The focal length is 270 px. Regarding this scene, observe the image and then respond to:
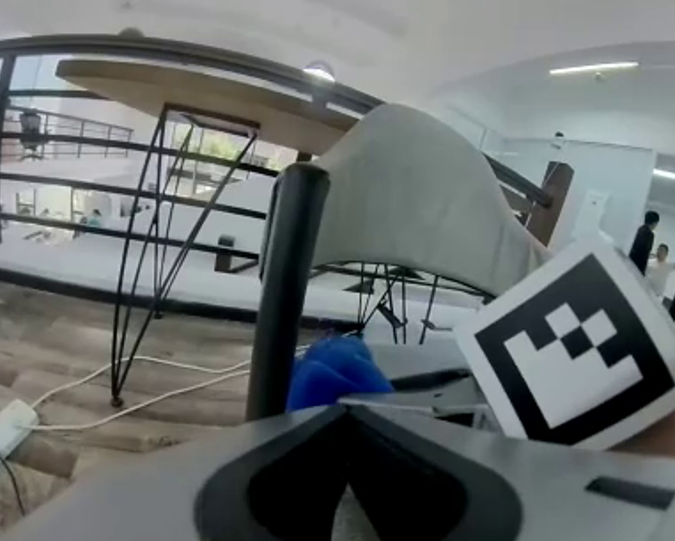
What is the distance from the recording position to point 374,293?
1205mm

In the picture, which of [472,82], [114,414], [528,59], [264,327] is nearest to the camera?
[264,327]

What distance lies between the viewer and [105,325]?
0.76 m

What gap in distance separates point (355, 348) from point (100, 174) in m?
1.29

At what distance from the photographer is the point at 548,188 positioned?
1507 millimetres

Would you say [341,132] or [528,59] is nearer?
[341,132]

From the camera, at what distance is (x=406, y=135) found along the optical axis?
0.39m

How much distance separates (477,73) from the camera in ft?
7.30

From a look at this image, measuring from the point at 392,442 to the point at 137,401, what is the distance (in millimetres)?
785

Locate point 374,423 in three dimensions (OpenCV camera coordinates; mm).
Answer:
(13, 55, 87)

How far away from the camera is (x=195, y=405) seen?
628 millimetres

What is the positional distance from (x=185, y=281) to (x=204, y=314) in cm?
18.1

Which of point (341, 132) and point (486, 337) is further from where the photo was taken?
point (341, 132)

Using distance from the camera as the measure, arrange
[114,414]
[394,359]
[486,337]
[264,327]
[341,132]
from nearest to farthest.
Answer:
[486,337]
[264,327]
[394,359]
[341,132]
[114,414]

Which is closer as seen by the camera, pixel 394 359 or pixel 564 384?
pixel 564 384

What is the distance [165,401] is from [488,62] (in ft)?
11.12

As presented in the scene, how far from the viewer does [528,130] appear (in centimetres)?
320.9

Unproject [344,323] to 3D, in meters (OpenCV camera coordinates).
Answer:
(0.032, 0.238, 1.178)

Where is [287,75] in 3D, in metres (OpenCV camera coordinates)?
(-0.183, -0.720, 0.858)

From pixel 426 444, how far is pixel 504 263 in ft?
1.53

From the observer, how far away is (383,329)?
1070 mm

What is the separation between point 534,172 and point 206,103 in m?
4.44

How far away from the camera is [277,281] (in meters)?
0.11
